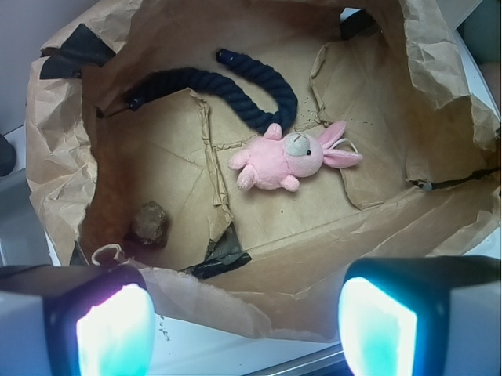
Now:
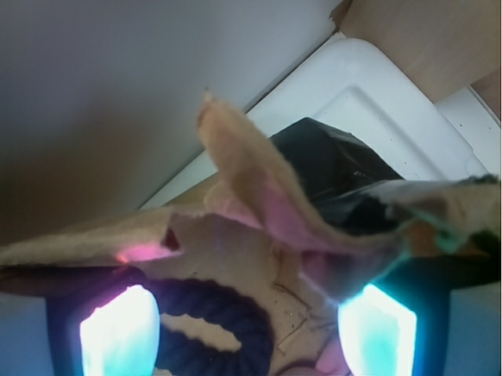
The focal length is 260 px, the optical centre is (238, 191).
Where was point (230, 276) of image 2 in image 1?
[286, 75]
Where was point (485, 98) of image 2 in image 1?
[478, 60]
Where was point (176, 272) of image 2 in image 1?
[257, 60]
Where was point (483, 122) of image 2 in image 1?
[472, 71]
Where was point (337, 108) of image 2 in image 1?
hidden
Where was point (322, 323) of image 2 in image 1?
[327, 123]
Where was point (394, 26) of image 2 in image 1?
out of view
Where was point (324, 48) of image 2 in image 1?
out of view
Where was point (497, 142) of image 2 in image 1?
[478, 87]
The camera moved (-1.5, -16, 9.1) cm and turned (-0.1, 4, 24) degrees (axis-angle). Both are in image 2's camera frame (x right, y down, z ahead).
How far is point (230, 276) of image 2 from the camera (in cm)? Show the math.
In image 1: (286, 75)
Lens distortion: small
Corrected for the turn = (286, 75) rotated by (0.1, -4, -24) degrees = (217, 69)
Shift in y = 69 - 276 = -207 px
Pixels from centre = 69 - 191 = -122 px
Depth = (focal length * move down - pixels from centre * move ahead) / shift = (260 * (-16) - (-122) * 9.1) / (-207) = (-4160 - (-1110.2)) / (-207) = -3049.8 / (-207) = 14.7 cm
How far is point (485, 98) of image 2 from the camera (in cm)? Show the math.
In image 1: (478, 60)
Lens distortion: too large to triangulate
Depth by eye: about 16.2 cm
